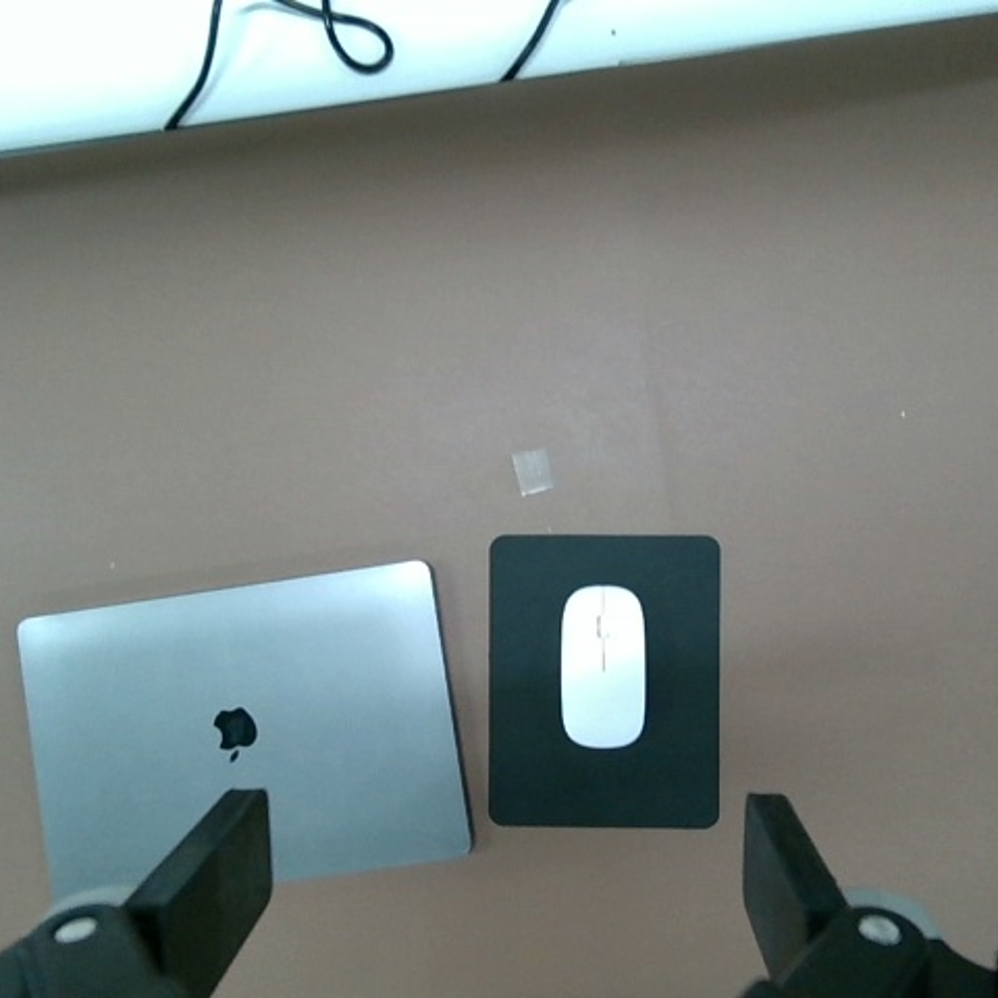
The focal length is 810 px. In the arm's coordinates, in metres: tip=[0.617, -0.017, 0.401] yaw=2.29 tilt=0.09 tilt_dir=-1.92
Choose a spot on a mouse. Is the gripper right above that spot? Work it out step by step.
Mouse: pixel (601, 614)
Where the gripper would land: (572, 590)
Offset right in the picture ≈ 0.020 m
Offset up in the picture ≈ -0.016 m
Picture right, in the arm's axes = (cos(yaw), sin(yaw)) = (cos(2.29), sin(2.29)) = (-0.659, 0.752)
Picture up, in the arm's axes = (-sin(yaw), cos(yaw)) = (-0.752, -0.659)
Move = offset right · picture right + offset up · picture up = 0.020 · (-0.659, 0.752) + (-0.016) · (-0.752, -0.659) = (-0.001, 0.026) m
New position = tip + move = (0.617, -0.017) + (-0.001, 0.026) = (0.616, 0.009) m
Distance to move = √((-0.001)² + 0.026²) = 0.026 m
Lined up (within 0.02 m)? 0.026 ≥ 0.02, so no
